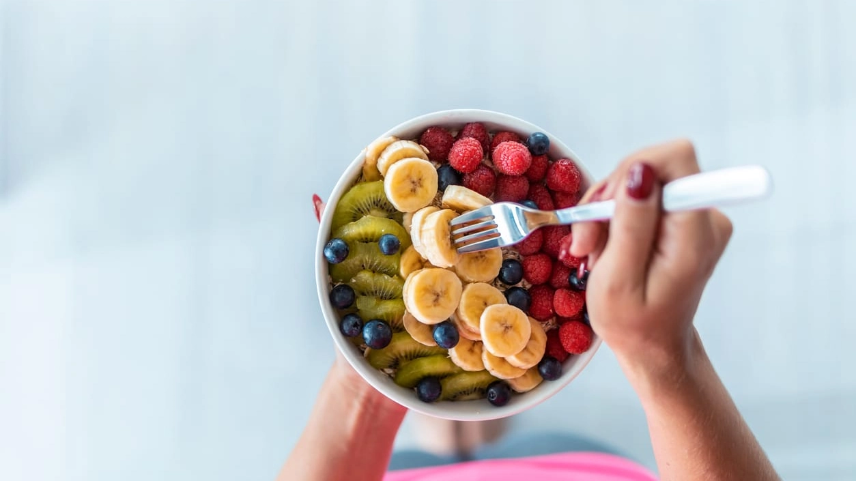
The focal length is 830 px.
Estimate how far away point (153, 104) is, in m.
0.613
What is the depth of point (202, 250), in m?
0.604
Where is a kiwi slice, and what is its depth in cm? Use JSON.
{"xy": [400, 352], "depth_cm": 48.1}
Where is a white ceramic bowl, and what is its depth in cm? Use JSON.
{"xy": [353, 350], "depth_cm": 47.7}
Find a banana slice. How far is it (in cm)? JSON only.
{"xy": [432, 295], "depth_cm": 45.8}
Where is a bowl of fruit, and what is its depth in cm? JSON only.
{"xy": [449, 292], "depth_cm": 46.3}
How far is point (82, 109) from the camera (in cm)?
61.4
